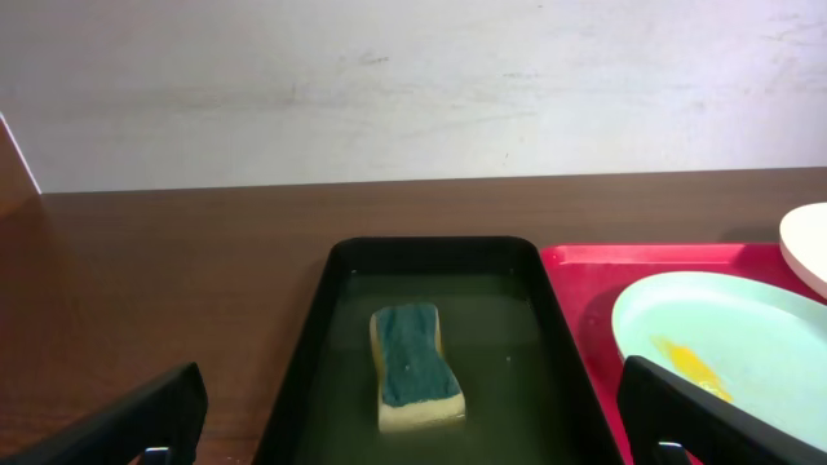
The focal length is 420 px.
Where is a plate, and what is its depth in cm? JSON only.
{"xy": [725, 328], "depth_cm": 33.4}
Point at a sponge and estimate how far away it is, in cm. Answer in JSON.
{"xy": [420, 393], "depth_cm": 25.8}
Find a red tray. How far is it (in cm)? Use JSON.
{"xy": [592, 270], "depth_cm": 41.2}
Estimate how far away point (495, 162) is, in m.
0.618
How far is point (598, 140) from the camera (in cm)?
60.4
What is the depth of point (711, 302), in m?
0.358
